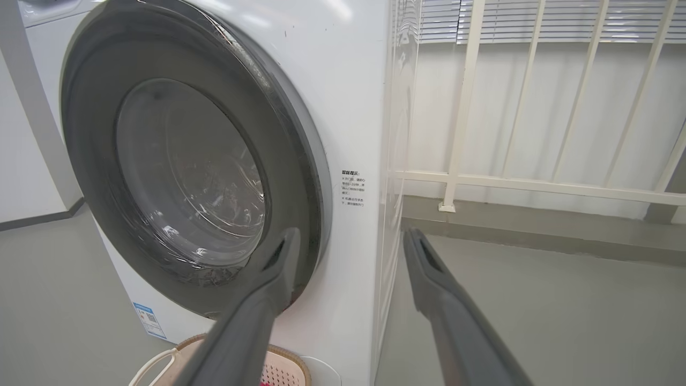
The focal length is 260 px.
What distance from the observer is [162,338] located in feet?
2.272

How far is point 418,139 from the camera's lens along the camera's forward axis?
4.147 ft

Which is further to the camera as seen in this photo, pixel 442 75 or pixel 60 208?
pixel 60 208

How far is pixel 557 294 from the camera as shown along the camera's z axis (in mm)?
865

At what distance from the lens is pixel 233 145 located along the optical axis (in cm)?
41.5

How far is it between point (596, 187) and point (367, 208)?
1283 mm

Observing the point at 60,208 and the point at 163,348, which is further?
the point at 60,208

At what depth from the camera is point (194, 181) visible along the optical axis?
495mm

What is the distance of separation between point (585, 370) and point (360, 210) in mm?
745

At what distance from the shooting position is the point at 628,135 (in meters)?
0.948

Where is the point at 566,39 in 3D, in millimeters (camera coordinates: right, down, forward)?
(810, -636, 889)

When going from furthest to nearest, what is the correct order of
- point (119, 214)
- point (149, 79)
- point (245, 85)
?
point (119, 214) → point (149, 79) → point (245, 85)

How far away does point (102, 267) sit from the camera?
1.063 meters

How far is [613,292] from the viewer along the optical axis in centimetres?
85.7

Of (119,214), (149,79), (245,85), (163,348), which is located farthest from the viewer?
(163,348)

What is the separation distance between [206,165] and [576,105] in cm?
131.8

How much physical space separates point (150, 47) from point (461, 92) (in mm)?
1080

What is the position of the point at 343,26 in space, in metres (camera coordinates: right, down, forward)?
(0.001, -0.200, 0.270)

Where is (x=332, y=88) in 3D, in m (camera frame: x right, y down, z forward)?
(-0.012, -0.148, 0.300)

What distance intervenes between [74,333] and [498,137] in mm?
1726

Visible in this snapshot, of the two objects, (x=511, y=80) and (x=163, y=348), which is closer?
(x=163, y=348)

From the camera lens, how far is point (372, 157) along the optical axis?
319mm

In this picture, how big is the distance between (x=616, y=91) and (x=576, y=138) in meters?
0.204
